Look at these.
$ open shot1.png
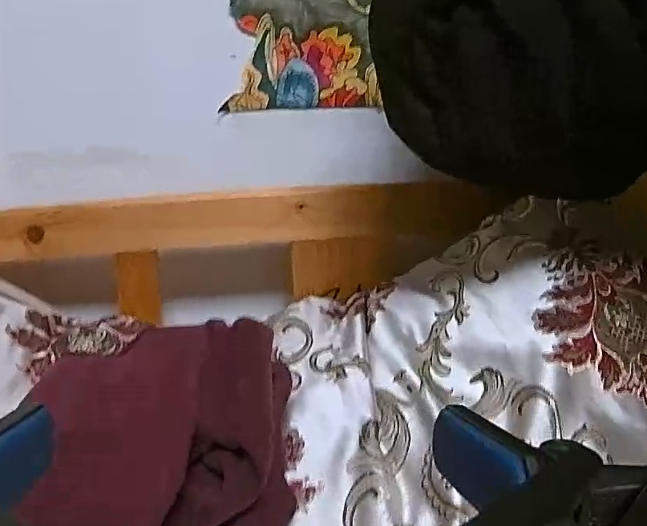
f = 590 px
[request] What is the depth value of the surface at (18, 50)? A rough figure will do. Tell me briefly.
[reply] It's about 618 millimetres away.
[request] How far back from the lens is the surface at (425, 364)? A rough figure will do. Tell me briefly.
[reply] It's about 496 millimetres away.
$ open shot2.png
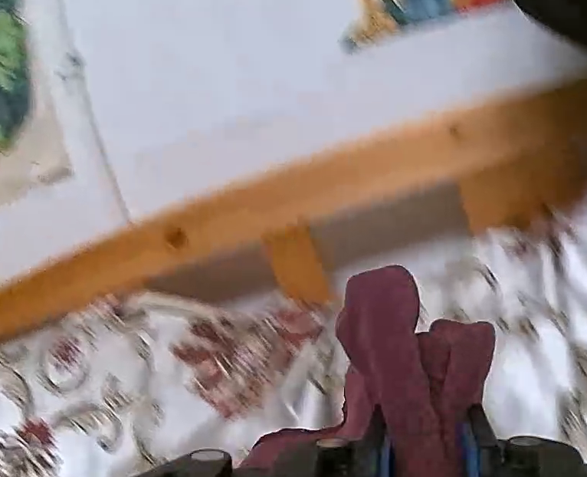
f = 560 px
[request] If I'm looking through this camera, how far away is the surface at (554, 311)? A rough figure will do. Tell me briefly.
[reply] It's roughly 350 millimetres from the lens.
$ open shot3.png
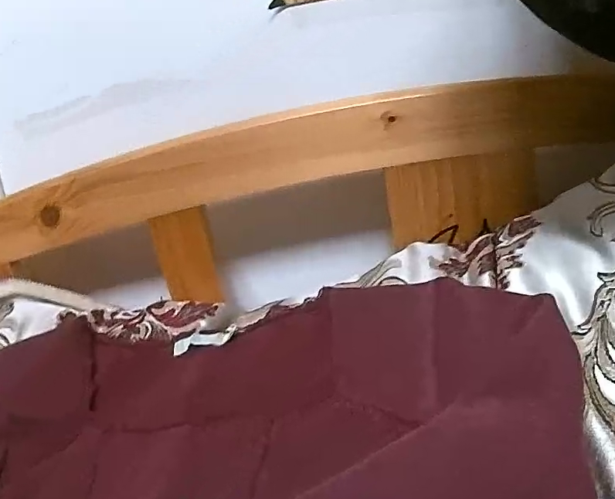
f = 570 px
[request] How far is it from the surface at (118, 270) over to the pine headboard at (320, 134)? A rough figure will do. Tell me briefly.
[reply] Approximately 206 millimetres.
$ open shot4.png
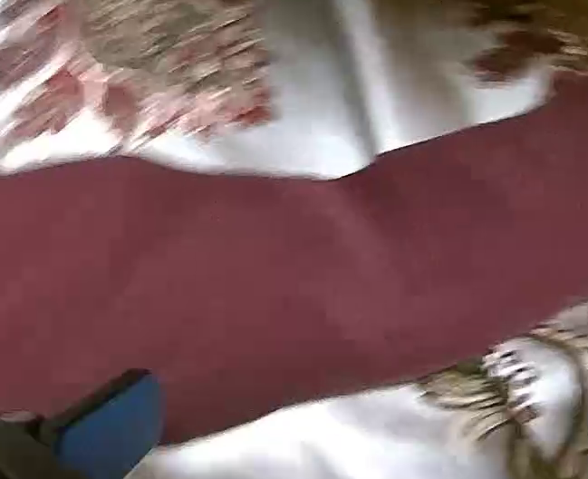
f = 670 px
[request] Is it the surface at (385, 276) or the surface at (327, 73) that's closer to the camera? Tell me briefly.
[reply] The surface at (385, 276) sits closer.
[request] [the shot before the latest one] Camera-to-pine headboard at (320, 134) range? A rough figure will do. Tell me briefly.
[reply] The camera is 423 millimetres from the pine headboard at (320, 134).
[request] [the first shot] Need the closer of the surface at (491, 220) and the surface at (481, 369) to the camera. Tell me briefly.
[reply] The surface at (481, 369), by the look of it.
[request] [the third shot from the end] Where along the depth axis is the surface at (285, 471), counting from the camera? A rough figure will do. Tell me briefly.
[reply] Estimated at 81 millimetres.
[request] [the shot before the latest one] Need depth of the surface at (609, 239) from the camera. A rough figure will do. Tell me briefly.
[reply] Roughly 304 millimetres from the viewpoint.
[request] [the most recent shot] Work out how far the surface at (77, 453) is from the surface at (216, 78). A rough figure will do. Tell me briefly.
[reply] That's roughly 181 millimetres.
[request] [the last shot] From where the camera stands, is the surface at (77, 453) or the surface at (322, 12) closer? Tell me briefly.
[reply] Looks like the surface at (77, 453).
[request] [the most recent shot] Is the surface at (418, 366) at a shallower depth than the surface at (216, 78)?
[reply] yes
